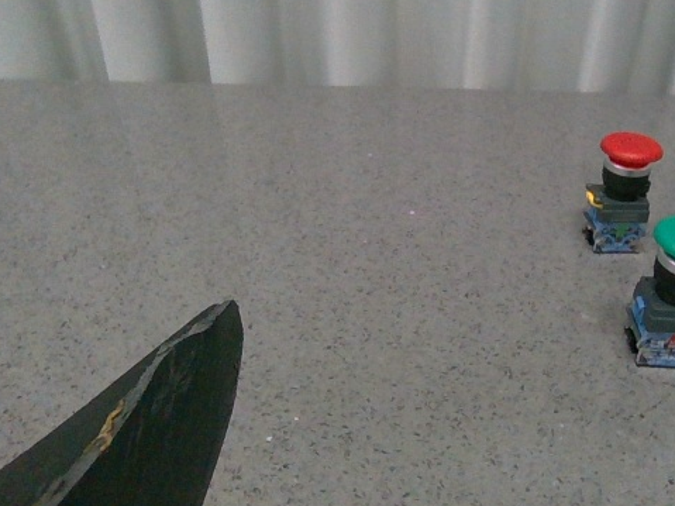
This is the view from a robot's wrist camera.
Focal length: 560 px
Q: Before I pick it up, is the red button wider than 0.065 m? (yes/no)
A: no
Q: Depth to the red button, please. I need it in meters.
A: About 0.341 m.
